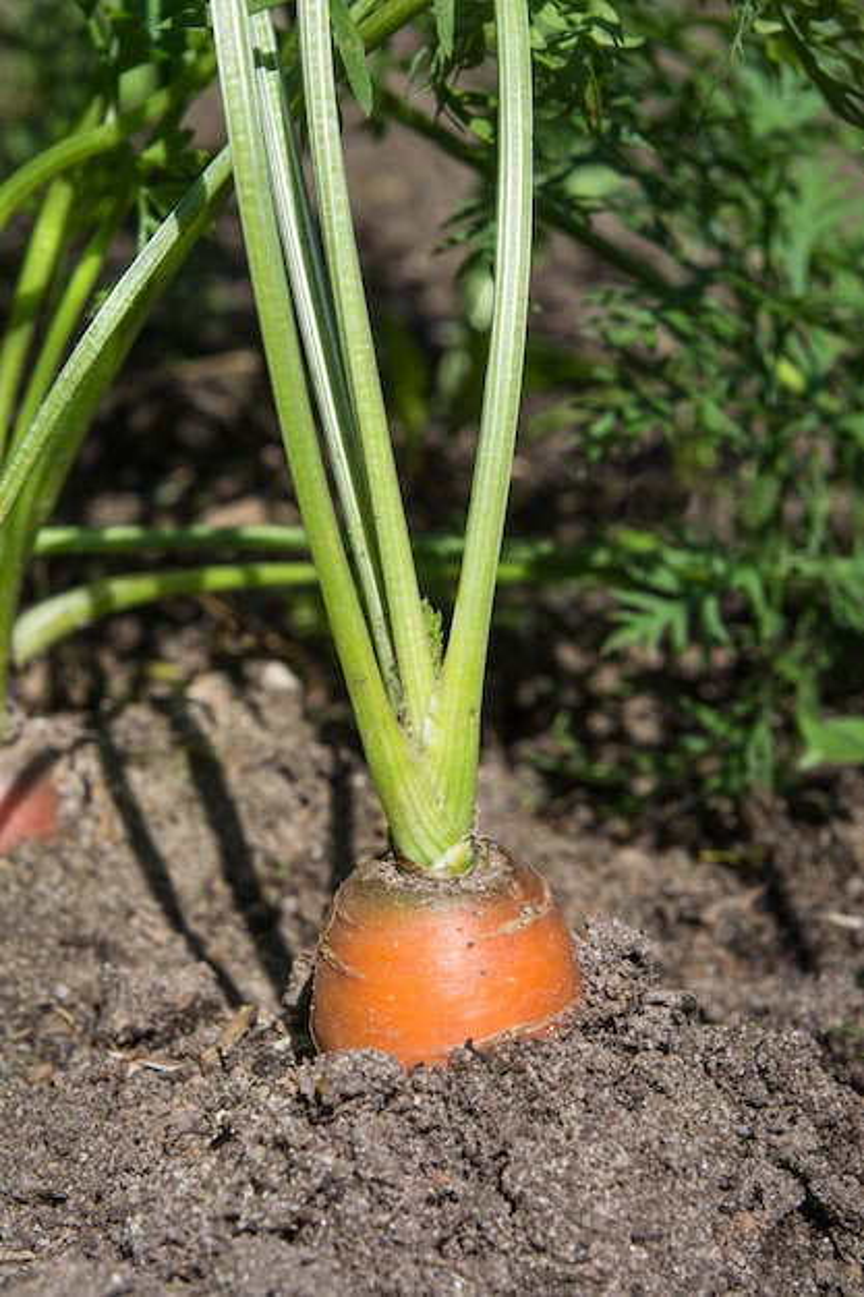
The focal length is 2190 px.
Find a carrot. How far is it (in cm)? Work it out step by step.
Position in the image: (442, 960)
Edge pixels: (313, 978), (574, 943)
Size in the image = sqrt((574 - 313)^2 + (978 - 943)^2) = 263 px
Actual size: about 4.0 cm
Distance = focal length * actual size / size in the image = 2190 * 4.0 / 263 = 33.3 cm
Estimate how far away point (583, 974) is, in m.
0.345
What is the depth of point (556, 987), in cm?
33.6
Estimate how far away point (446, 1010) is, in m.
0.331
